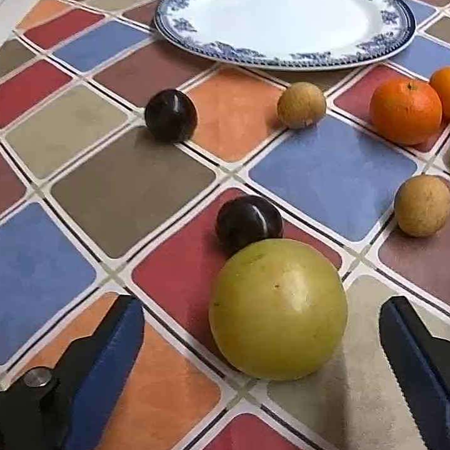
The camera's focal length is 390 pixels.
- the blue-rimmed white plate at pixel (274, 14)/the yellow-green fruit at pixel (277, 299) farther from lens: the blue-rimmed white plate
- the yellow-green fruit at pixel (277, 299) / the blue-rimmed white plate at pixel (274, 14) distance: 265 mm
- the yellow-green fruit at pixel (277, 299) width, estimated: 45 mm
